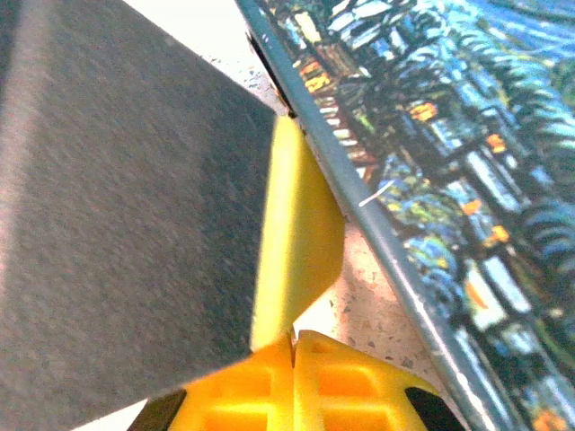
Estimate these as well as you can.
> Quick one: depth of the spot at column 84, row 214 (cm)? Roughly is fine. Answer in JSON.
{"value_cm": 4}
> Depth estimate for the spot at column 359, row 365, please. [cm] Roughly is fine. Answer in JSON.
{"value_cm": 7}
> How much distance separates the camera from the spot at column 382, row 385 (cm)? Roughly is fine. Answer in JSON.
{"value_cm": 6}
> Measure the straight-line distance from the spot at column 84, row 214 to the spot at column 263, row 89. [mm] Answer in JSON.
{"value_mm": 131}
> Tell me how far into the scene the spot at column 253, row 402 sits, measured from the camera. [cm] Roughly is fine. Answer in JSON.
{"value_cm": 6}
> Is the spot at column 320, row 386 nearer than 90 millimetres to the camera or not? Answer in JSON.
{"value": true}
